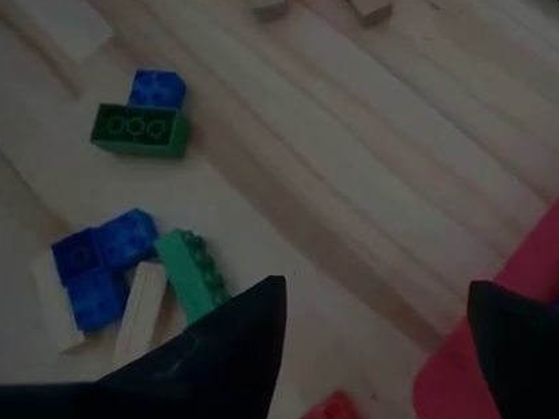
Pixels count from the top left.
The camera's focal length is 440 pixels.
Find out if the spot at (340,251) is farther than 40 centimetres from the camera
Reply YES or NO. NO
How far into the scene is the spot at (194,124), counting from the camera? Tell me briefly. Estimated at 35.4 centimetres.
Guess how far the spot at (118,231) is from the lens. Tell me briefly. Close to 32.1 centimetres.
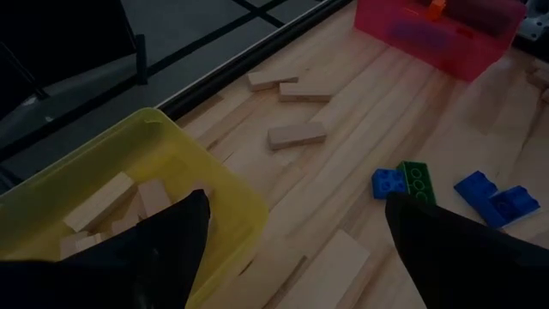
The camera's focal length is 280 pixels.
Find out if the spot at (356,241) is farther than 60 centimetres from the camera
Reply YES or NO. NO
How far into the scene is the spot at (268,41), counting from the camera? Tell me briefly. Estimated at 46.2 centimetres.
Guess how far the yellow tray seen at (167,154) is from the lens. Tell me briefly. Close to 34.5 centimetres.
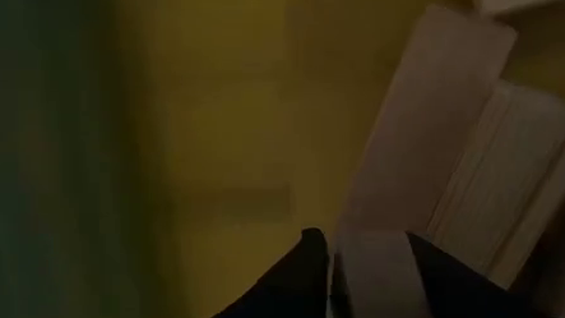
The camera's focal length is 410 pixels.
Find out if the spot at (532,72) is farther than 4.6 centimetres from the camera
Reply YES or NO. YES
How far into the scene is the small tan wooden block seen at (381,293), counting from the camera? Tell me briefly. Estimated at 7.5 centimetres.
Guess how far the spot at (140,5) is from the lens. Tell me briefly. Close to 14.3 centimetres.
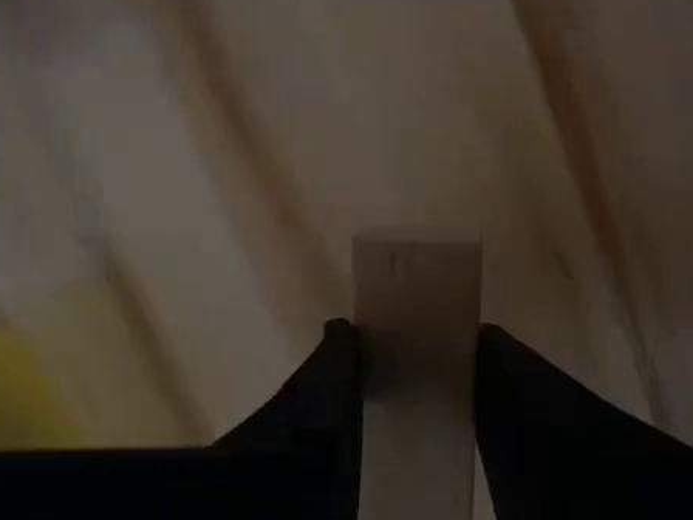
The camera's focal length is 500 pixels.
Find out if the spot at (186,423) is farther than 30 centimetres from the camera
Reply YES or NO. NO
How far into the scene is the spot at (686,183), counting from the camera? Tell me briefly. Estimated at 11.0 centimetres.
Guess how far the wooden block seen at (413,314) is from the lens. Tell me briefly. Close to 9.6 centimetres.
